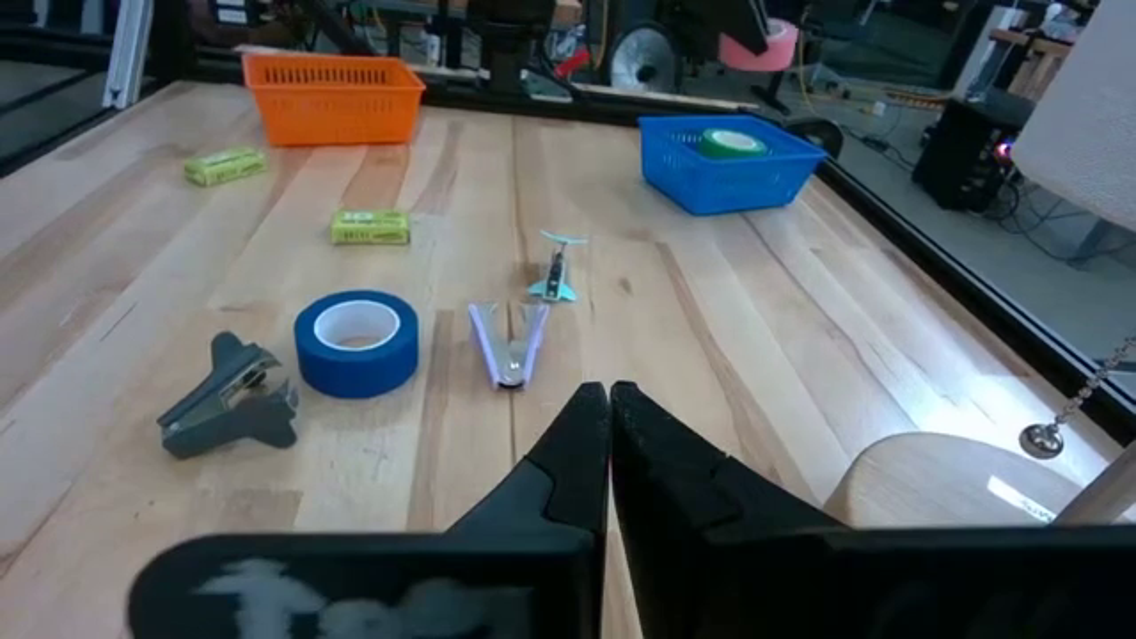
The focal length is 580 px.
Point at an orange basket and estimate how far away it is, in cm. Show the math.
Position in the image: (332, 98)
Edges: (256, 100), (419, 100)
Apparent size = 419 - 256 = 163 px
True size ~ 13.9 cm
Depth = focal length * true size / apparent size = 580 * 13.9 / 163 = 49.5 cm
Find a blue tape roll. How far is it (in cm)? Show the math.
Position in the image: (357, 327)
Edges: (297, 345), (418, 345)
Apparent size = 418 - 297 = 121 px
True size ~ 5.6 cm
Depth = focal length * true size / apparent size = 580 * 5.6 / 121 = 26.8 cm
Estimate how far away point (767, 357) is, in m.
0.36
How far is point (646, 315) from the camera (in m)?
0.38
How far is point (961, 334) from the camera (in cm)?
41.1
